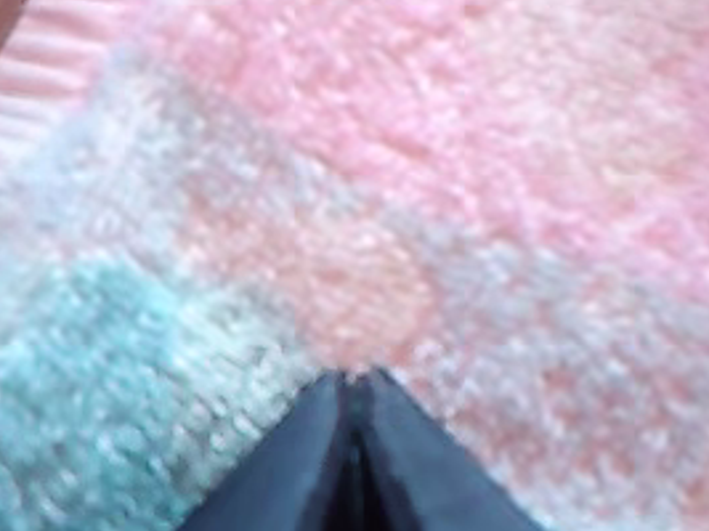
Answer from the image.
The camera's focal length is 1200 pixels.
(1) how far away is pixel x=131, y=118 from pixel x=606, y=341
(Unit: centimetres) No need to be exact. Say it as you would aloud.
Solution: six centimetres
(2) How far is pixel x=104, y=253 to pixel x=612, y=131? (Unit: centimetres) No need to be exact. Say it as you would aloud.
Solution: six centimetres
(3) Please determine how far apart pixel x=394, y=471 and pixel x=471, y=126 are. (Unit: centimetres) No need to be exact. Say it as you would aloud.
Solution: five centimetres
(4) Which one is farther, camera-wise: pixel x=394, y=471 or pixel x=104, y=253?
Solution: pixel x=104, y=253
(5) Is it more than 23 centimetres from the camera to pixel x=131, y=118?
Solution: no
(6) From the camera, how far is pixel x=606, y=341? (Unit: centimetres) No need to be exact. Say it as you would aloud.
Solution: fourteen centimetres
